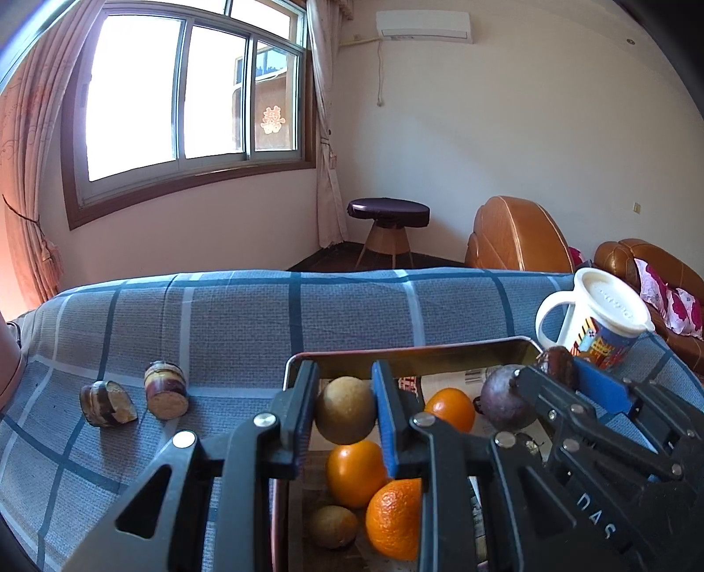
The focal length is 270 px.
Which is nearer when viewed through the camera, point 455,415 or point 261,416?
point 261,416

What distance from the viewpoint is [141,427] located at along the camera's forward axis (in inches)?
5.95

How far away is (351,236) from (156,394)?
2409 mm

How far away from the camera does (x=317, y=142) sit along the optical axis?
1.920m

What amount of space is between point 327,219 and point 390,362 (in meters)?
2.161

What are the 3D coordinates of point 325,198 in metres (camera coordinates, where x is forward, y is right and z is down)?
(2.121, -0.154, -0.854)

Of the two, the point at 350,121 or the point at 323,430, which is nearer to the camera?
the point at 323,430

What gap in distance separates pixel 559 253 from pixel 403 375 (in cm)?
105.9

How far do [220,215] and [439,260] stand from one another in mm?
1818

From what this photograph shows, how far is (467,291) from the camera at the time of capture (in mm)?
245

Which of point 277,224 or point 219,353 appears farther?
point 277,224

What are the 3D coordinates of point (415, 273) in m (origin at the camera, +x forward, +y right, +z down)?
(0.263, 0.072, -0.028)

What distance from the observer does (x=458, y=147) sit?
1789mm

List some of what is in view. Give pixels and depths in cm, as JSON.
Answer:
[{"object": "small brown fruit", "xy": [332, 526], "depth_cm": 9.5}, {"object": "metal tray", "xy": [414, 354], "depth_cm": 18.6}, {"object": "stool", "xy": [387, 216], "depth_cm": 173.0}, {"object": "tan round fruit", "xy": [346, 409], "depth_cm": 9.4}]

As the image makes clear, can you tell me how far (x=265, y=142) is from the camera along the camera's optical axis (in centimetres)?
159.5

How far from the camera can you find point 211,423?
17.0cm

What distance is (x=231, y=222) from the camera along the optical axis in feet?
4.568

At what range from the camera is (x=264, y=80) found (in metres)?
1.343
